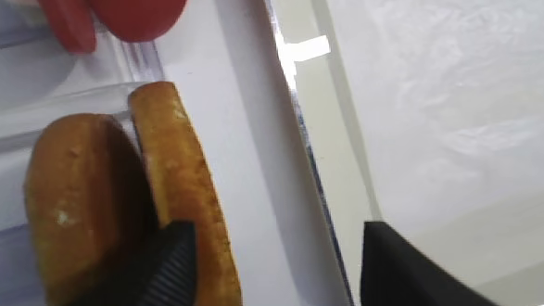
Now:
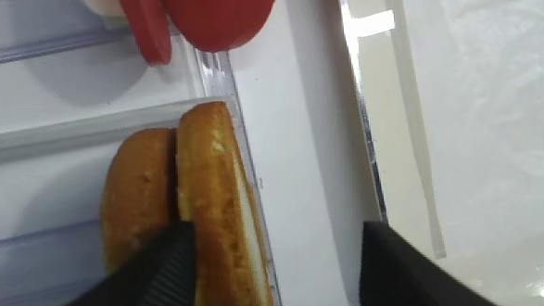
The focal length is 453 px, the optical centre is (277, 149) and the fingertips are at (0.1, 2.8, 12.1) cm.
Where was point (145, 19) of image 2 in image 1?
[57, 3]
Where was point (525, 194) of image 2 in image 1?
[456, 172]
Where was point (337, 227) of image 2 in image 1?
[280, 213]
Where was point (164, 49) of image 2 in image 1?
[85, 39]
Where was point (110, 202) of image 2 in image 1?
[35, 178]
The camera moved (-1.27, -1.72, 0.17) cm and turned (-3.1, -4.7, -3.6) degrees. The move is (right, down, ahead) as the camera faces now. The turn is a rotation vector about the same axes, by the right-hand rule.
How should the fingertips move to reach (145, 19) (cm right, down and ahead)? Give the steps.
Match in image 1: (57, 3)
Lens distortion: small
Without the rotation = (57, 3) rotated by (3.1, 4.7, 3.6) degrees = (108, -31)
Shift in y = -31 - 19 = -50 px
Pixels from centre = -31 - 149 = -180 px
Depth = (focal length · move down - pixels from centre · move ahead) / shift = (453 · (-1.72) - (-180) · 0.17) / (-50) = (-779.16 - (-30.6)) / (-50) = -748.56 / (-50) = 15.0 cm
Right of the camera = (x - centre x) · depth / focal length = (145 - 277) · 15.0 / 453 = -4.4 cm
Down from the camera = (y - centre y) · depth / focal length = (19 - 149) · 15.0 / 453 = -4.3 cm
Offset = (right, down, depth) - fingertips = (-4.4, -4.3, 15.0) - (0.1, 2.8, 12.1) = (-4.5, -7.1, 2.9) cm
Between the fingers? no
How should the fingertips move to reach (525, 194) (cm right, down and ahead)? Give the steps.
Match in image 1: (456, 172)
Lens distortion: small
Without the rotation = (456, 172) rotated by (3.1, 4.7, 3.6) degrees = (499, 161)
Shift in y = 161 - 194 = -33 px
Pixels from centre = 161 - 149 = 12 px
Depth = (focal length · move down - pixels from centre · move ahead) / shift = (453 · (-1.72) - 12 · 0.17) / (-33) = (-779.16 - 2.04) / (-33) = -781.2 / (-33) = 23.7 cm
Right of the camera ≈ 12.8 cm
Down from the camera ≈ 2.3 cm
Offset = (right, down, depth) - fingertips = (12.8, 2.3, 23.7) - (0.1, 2.8, 12.1) = (12.7, -0.5, 11.6) cm
Between the fingers? no
